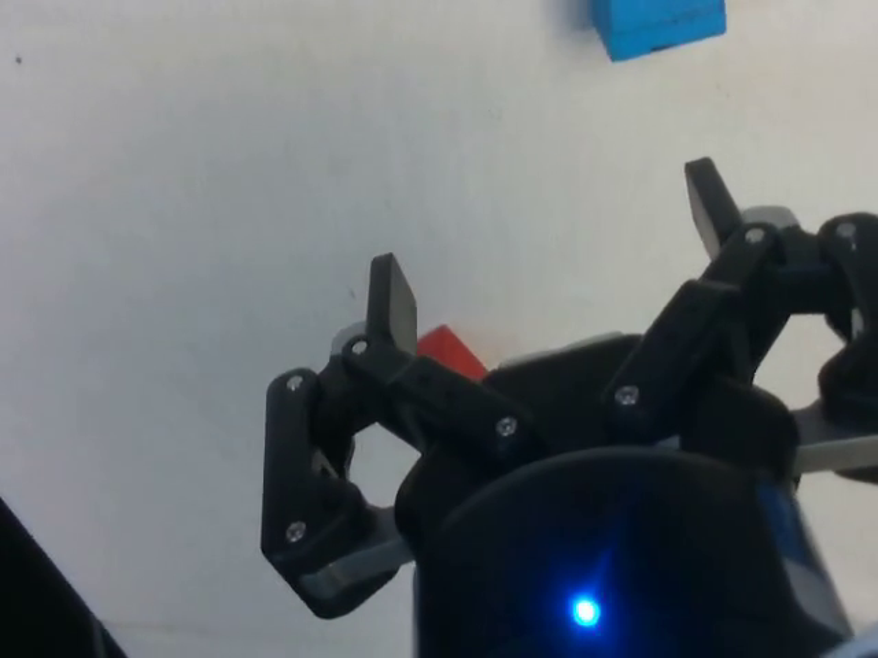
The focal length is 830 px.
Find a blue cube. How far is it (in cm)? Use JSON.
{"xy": [635, 28], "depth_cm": 35.7}
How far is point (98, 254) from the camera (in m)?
0.480
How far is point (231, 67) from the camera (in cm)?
41.5
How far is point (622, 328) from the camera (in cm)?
52.1
